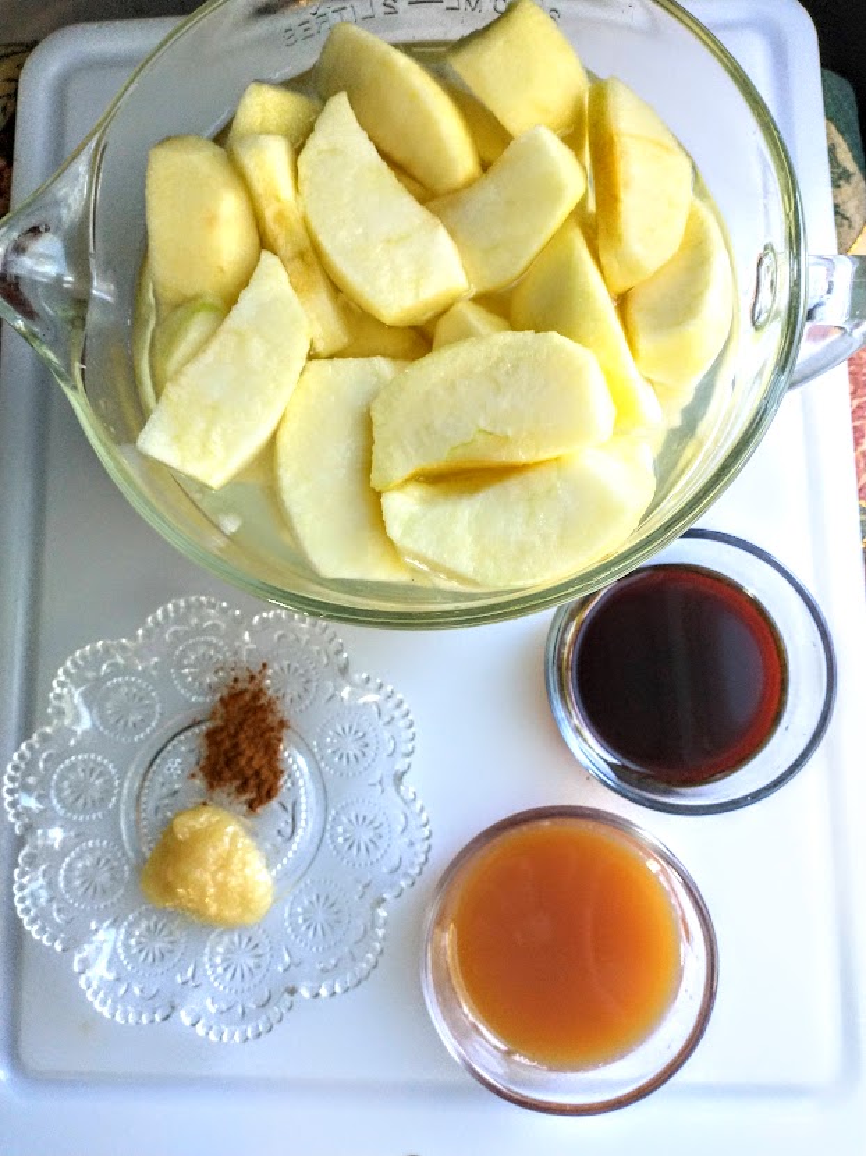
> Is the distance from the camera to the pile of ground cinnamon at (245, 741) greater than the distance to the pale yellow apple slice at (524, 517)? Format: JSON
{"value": true}
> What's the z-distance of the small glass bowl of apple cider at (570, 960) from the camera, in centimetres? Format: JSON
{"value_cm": 55.9}
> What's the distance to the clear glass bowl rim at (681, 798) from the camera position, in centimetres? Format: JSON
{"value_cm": 55.6}
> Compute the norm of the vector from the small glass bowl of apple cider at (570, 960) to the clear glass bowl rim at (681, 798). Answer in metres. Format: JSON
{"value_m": 0.063}
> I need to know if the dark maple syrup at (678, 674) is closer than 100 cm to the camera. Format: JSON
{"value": true}
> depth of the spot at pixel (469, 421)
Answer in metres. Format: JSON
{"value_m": 0.468}
